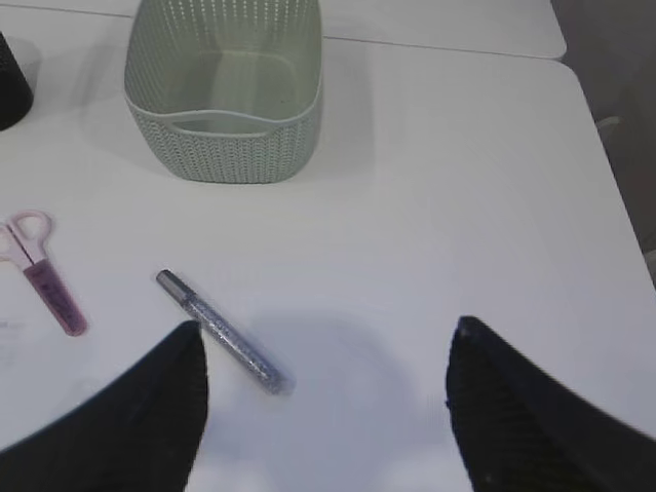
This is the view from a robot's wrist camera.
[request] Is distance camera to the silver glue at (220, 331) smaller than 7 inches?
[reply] no
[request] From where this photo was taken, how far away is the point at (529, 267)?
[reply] 17.0 inches
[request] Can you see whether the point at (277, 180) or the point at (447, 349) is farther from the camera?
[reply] the point at (277, 180)
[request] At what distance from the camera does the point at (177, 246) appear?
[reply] 16.3 inches
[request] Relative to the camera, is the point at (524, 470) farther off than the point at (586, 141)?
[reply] no
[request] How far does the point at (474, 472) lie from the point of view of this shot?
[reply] 4.1 inches
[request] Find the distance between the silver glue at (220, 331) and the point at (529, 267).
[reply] 10.2 inches
